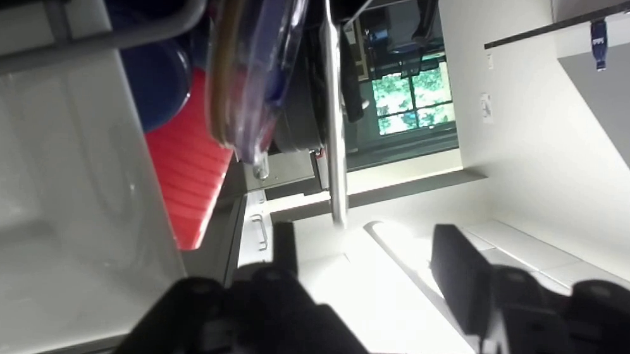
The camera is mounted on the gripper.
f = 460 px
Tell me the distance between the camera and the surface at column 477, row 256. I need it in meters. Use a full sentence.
The distance from the camera to the surface at column 477, row 256 is 0.14m.

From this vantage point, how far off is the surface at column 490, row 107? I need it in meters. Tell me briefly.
The surface at column 490, row 107 sits 4.58m from the camera.

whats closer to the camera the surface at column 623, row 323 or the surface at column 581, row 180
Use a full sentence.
When the surface at column 623, row 323 and the surface at column 581, row 180 are compared by distance to the camera, the closer is the surface at column 623, row 323.

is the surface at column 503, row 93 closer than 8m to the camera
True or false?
True

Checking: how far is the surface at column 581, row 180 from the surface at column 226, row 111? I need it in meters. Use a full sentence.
Going straight from the surface at column 581, row 180 to the surface at column 226, row 111 covers 3.96m.

